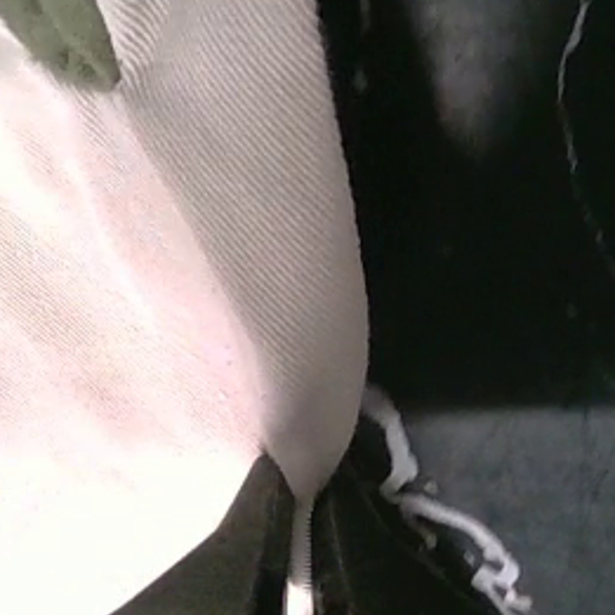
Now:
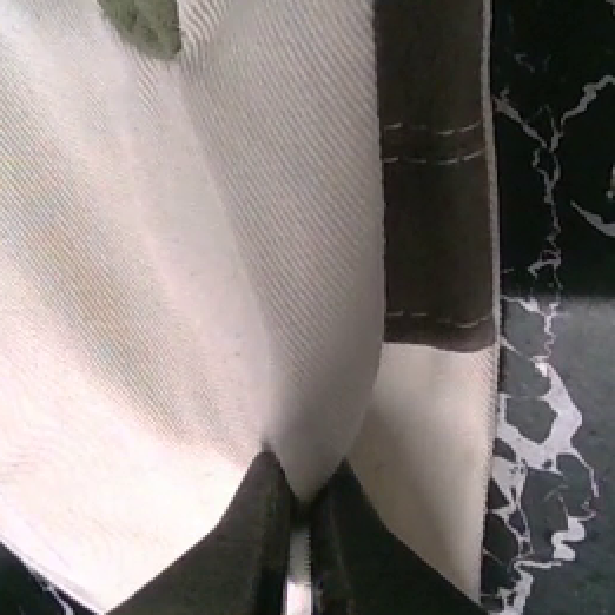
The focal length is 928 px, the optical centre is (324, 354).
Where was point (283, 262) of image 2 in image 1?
moved
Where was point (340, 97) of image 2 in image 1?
moved
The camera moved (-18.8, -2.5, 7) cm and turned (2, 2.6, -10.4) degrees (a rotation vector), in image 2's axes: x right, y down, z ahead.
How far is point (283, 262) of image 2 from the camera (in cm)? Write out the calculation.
Match in image 1: it moved, so can't triangulate
Estimated depth ≈ 11.7 cm
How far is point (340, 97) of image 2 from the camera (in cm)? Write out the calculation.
Match in image 1: it moved, so can't triangulate
Estimated depth ≈ 10.6 cm
